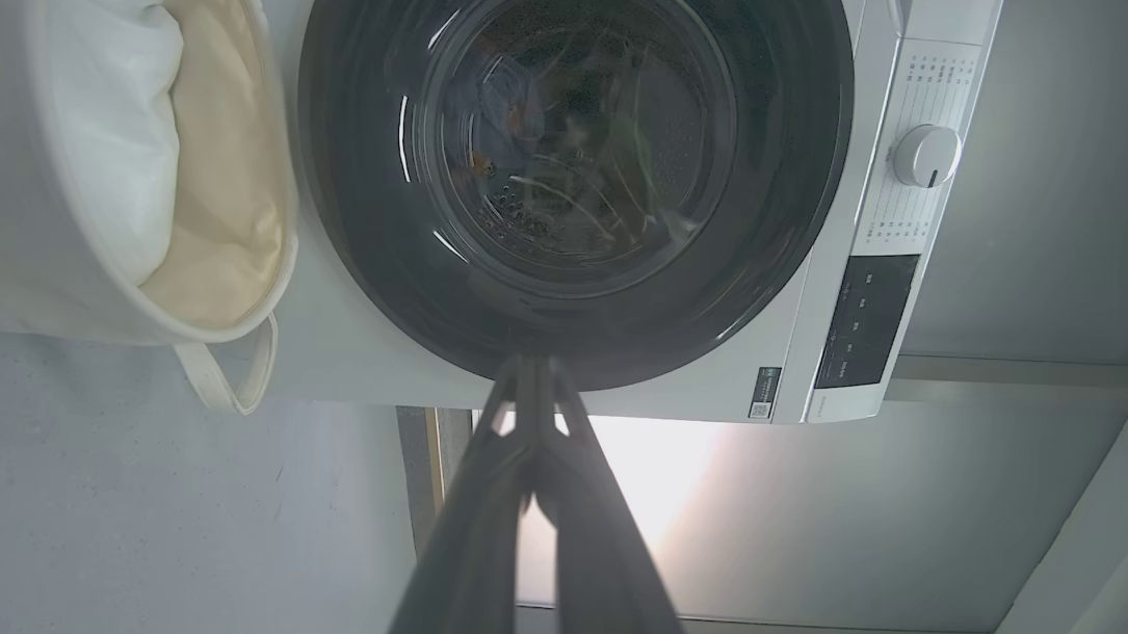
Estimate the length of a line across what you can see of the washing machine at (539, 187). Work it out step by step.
Real size ~ 60.6 cm
Edge pixels: (300, 187), (949, 187)
Size in pixels = 949 - 300 = 649 px
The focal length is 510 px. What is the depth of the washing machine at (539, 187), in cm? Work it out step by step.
Distance = focal length * real size / size in pixels = 510 * 60.6 / 649 = 47.6 cm
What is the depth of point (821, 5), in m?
0.383
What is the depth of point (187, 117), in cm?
47.1
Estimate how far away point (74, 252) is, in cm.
29.3
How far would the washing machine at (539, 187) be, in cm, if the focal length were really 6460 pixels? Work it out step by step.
Distance = focal length * real size / size in pixels = 6460 * 60.6 / 649 = 603.2 cm
